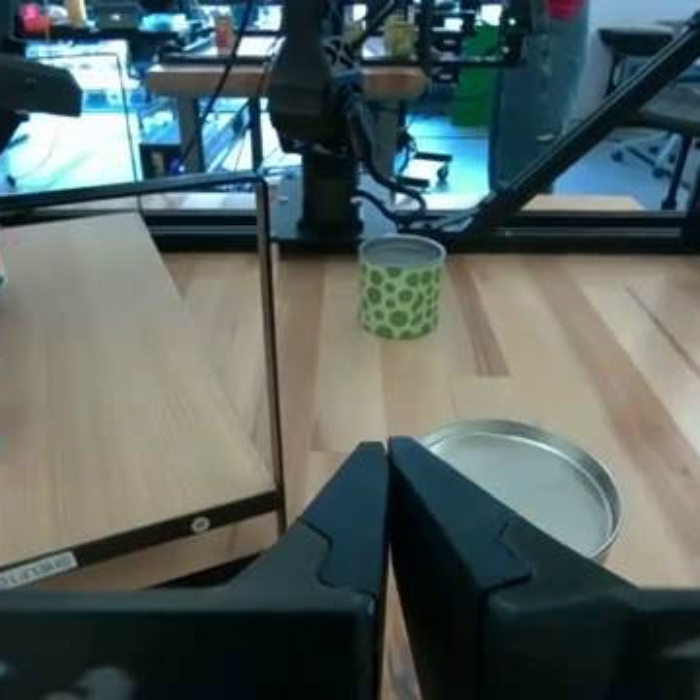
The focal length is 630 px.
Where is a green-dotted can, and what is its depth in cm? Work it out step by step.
Position in the image: (399, 259)
Edge pixels: (399, 337), (402, 236)
Apparent size = sqrt((402 - 399)^2 + (337 - 236)^2) = 101 px
Physical size: about 7.9 cm
Depth = focal length * physical size / apparent size = 630 * 7.9 / 101 = 49.3 cm
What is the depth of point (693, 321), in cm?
48.8
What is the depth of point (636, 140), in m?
3.49
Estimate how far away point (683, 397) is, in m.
0.40
